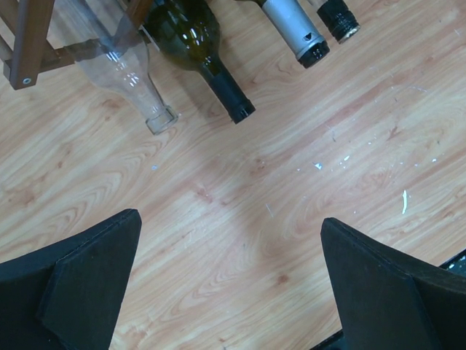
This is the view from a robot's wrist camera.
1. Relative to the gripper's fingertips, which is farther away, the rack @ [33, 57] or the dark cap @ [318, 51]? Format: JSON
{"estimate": "rack"}
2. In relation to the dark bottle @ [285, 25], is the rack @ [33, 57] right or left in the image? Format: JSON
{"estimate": "left"}
